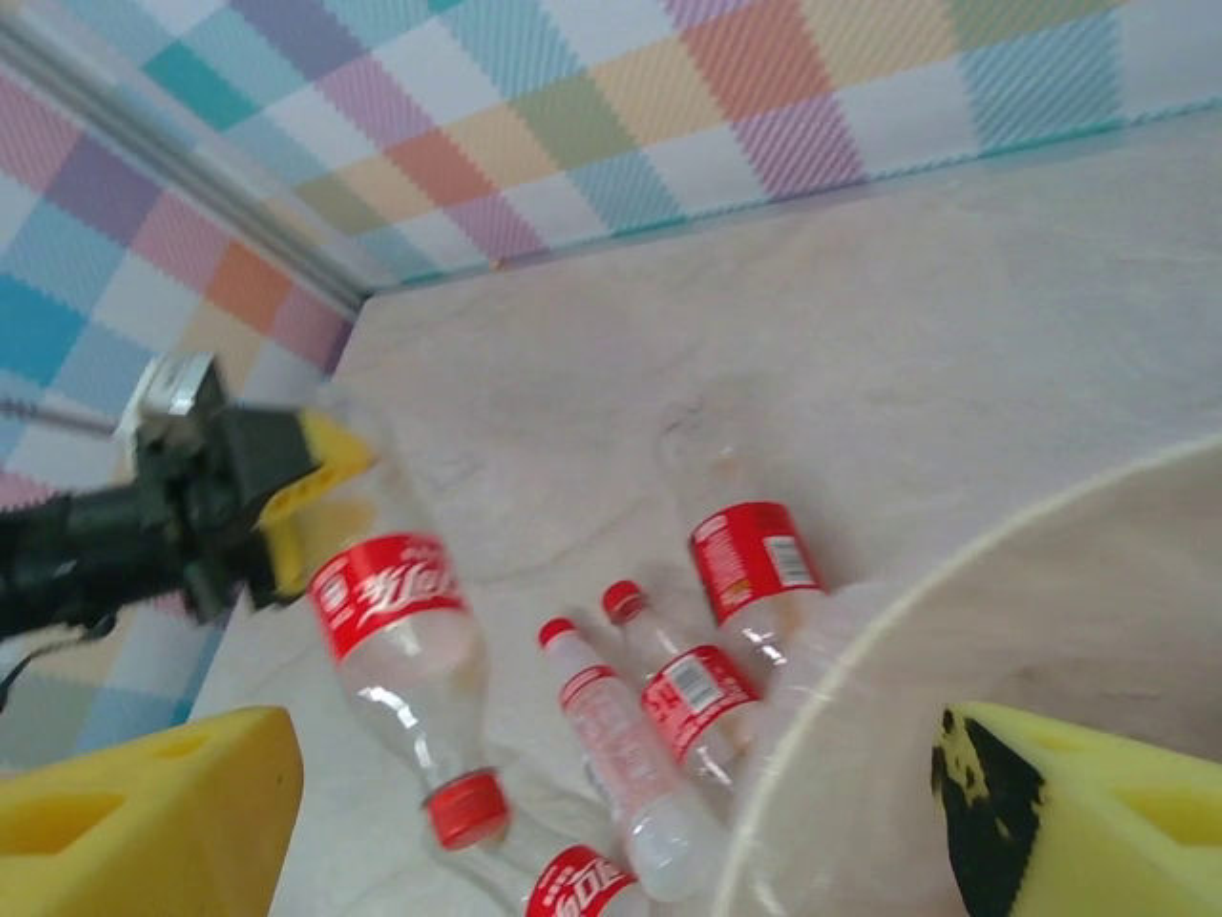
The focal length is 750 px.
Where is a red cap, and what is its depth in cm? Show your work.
Pixel: (468, 810)
Edge pixels: (433, 824), (503, 795)
Size in the image = √((503 − 433)² + (824 − 795)²) = 76 px
Real size ≈ 2.9 cm
Depth = focal length × real size ÷ size in the image = 750 × 2.9 ÷ 76 = 28.6 cm
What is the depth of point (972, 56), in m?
0.51
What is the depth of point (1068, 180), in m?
0.51
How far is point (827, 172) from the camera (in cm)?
63.1
